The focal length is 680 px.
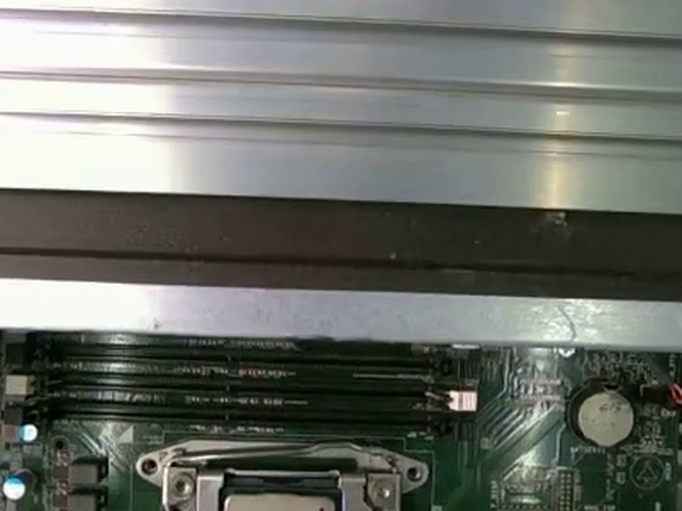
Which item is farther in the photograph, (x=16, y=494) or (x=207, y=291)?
(x=16, y=494)

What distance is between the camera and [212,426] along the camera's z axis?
231mm

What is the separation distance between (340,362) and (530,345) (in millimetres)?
147

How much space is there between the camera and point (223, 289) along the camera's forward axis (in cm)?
8.8

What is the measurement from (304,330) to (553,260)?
0.112ft

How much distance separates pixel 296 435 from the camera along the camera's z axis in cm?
23.3

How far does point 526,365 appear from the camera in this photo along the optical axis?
24.1cm

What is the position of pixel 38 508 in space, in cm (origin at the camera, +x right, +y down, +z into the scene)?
(-10.7, 8.9, 22.5)

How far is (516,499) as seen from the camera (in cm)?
23.7

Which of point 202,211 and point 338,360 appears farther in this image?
point 338,360

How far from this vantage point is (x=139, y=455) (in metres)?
0.229

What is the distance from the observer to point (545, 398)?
241 mm

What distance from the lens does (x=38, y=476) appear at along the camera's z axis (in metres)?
0.226

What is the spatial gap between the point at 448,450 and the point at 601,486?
5.7 cm

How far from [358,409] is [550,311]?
0.152m

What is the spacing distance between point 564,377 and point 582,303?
0.162 meters

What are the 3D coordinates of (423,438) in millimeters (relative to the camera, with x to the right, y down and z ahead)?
(29, 65, 237)

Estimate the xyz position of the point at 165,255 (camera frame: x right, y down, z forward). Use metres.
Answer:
(-0.023, 0.000, 0.087)

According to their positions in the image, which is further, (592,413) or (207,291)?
(592,413)

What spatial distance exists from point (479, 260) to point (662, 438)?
0.635 ft

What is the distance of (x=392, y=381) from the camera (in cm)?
23.5
